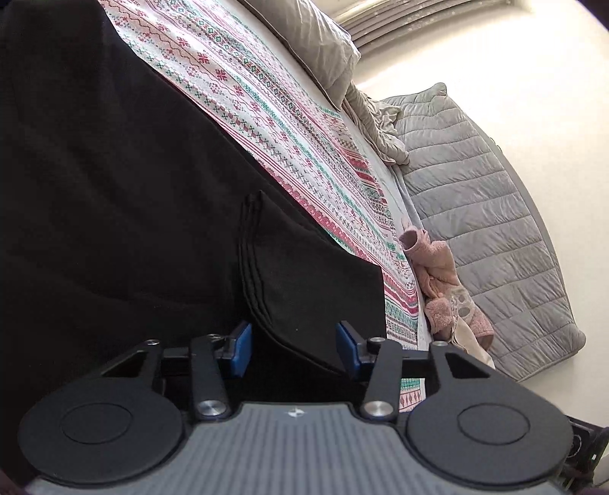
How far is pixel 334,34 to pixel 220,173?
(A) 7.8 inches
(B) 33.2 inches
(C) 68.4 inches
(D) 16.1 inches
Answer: B
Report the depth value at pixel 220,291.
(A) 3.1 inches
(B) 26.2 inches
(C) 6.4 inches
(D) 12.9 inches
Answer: C
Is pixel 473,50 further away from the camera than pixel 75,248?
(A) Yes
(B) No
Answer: A
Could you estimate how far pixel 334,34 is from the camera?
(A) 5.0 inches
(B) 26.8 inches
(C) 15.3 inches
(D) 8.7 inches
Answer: B
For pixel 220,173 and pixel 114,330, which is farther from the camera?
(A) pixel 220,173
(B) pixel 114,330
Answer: A
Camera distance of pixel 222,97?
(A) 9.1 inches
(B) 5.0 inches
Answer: A
